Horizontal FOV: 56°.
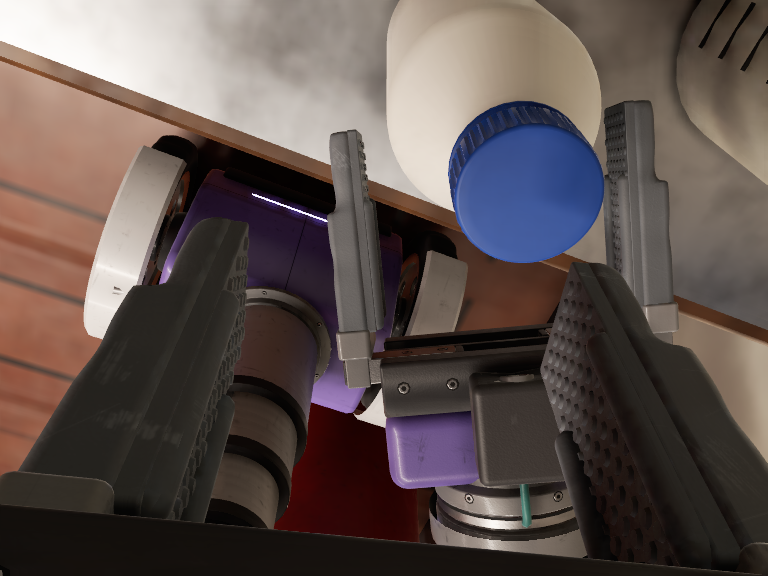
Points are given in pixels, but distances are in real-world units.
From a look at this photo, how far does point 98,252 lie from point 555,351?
3.234 ft

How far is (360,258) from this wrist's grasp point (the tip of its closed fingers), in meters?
0.117

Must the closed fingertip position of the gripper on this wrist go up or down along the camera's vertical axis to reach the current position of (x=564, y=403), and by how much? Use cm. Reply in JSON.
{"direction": "down", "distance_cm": 2.0}

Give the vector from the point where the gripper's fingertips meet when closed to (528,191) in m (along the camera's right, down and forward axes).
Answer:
(0.032, -0.027, 0.028)

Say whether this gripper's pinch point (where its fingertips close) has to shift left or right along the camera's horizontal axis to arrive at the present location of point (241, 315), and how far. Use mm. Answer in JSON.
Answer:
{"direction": "left", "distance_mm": 32}

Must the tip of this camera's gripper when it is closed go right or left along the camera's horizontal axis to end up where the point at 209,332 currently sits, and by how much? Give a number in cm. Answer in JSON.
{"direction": "left", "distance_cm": 3.0}

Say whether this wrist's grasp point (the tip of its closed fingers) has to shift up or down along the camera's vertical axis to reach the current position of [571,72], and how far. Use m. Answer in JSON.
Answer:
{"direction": "up", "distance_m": 0.067}

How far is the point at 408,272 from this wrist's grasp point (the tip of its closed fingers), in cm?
118.8

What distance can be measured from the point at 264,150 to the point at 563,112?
0.215m

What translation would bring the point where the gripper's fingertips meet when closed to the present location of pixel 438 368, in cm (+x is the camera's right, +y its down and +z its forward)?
(1.6, 2.7, 10.9)

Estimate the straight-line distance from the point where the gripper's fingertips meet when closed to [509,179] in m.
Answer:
0.048

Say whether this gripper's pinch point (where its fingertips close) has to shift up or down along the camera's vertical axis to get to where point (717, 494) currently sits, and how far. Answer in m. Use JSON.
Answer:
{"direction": "down", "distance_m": 0.024}

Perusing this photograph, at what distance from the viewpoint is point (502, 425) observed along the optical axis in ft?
0.795

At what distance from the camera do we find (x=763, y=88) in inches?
10.88

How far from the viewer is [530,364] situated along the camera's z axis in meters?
0.261

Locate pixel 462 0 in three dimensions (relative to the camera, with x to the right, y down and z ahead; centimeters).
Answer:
(2.6, -9.6, 24.4)

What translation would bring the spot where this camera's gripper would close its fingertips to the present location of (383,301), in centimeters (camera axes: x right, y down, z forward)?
(-0.4, 0.3, 14.1)

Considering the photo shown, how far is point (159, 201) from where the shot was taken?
41.06 inches

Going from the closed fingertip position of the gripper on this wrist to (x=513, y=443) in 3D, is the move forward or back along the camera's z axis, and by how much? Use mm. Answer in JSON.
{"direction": "forward", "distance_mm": 90}

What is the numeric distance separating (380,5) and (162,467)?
0.309m
